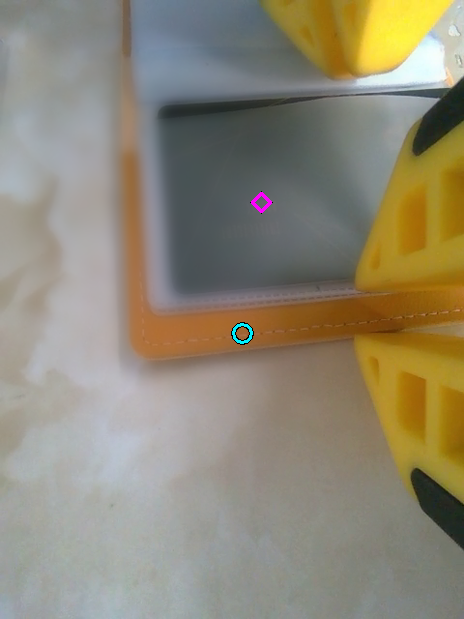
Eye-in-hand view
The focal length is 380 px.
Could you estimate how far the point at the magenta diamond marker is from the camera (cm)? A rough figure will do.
10 cm.
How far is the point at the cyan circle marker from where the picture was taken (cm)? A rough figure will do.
9 cm.
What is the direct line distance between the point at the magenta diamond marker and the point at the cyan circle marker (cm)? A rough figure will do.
4 cm.
